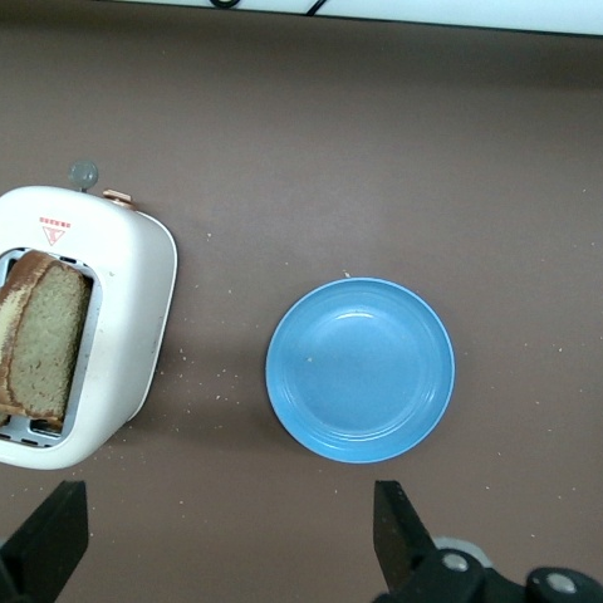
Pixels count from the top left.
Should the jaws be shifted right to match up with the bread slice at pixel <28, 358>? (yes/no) no
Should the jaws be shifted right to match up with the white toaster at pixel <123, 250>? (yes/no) no
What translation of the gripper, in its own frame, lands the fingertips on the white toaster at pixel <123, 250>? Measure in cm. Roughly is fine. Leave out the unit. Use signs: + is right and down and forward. (-10, -9, 21)
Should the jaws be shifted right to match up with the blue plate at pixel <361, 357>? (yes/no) yes
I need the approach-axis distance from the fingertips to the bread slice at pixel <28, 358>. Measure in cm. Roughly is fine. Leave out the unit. 15
